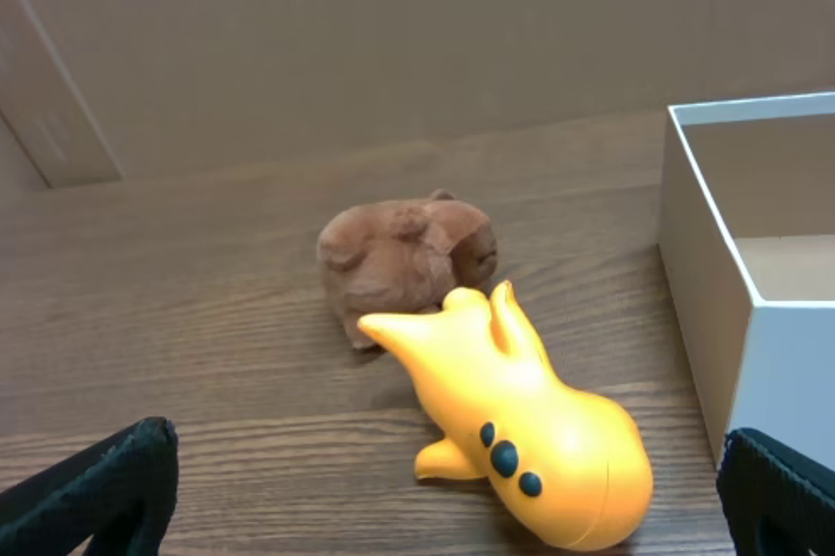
Reading the photo as a north-up map, which of the large orange toy seen at column 545, row 437 or the brown plush toy seen at column 408, row 249 would you reach first when walking in from its southern edge?

The large orange toy.

If someone said the large orange toy seen at column 545, row 437 is nearer the camera than the brown plush toy seen at column 408, row 249, would they be wrong or right?

Right.

Which would survive longer if the image were gradually cropped from the left: the brown plush toy seen at column 408, row 249 or the large orange toy seen at column 545, row 437?

The large orange toy.

If a robot misplaced the brown plush toy seen at column 408, row 249 onto the large orange toy seen at column 545, row 437's location, which direction in the image fixes it, left or right?

Left.

To make 'the brown plush toy seen at column 408, row 249 is ___ the camera than the large orange toy seen at column 545, row 437' false, which would you put in the blank, closer to or farther from?

Closer to.

